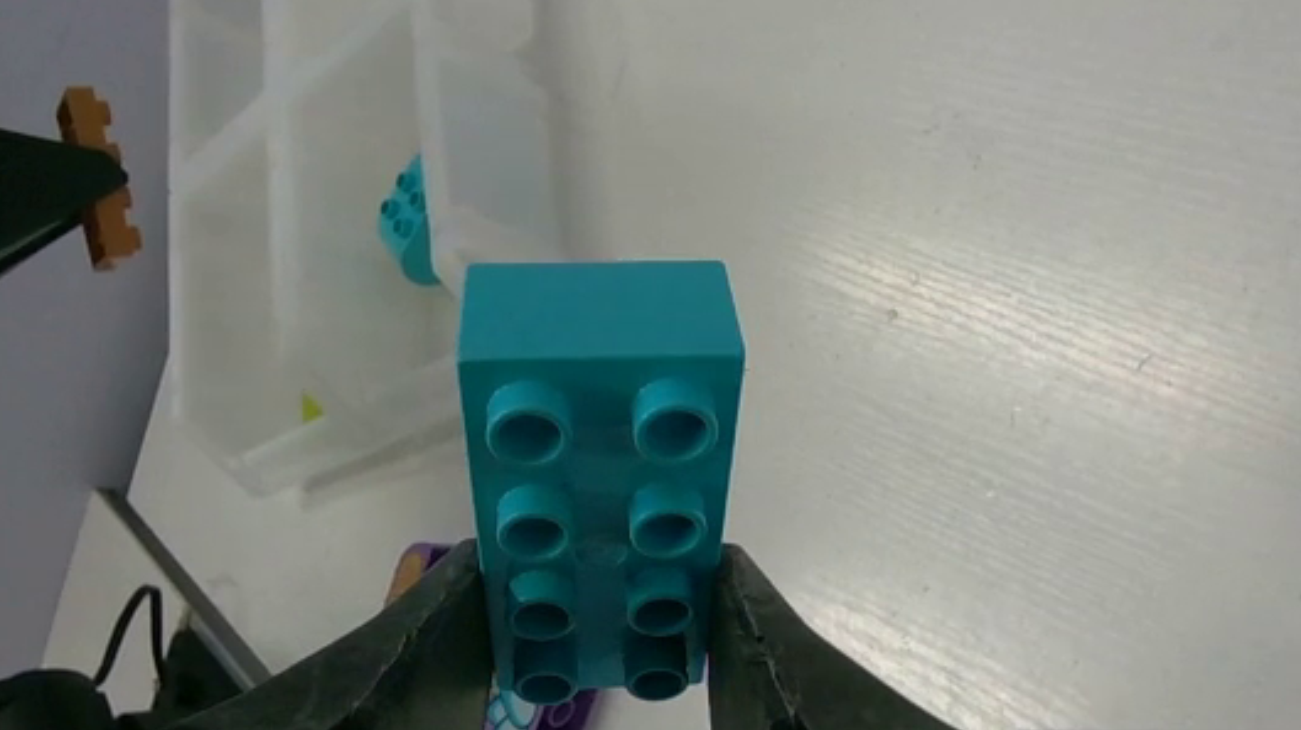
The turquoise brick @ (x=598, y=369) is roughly 3.0 centimeters across.
